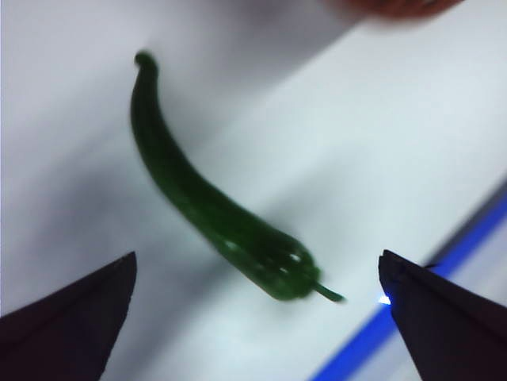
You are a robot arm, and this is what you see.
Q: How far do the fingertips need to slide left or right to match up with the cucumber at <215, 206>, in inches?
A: left by 0.9 inches
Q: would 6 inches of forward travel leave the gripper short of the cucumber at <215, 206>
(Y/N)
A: N
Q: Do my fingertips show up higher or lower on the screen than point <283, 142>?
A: lower
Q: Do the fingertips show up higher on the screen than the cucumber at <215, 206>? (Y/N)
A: N
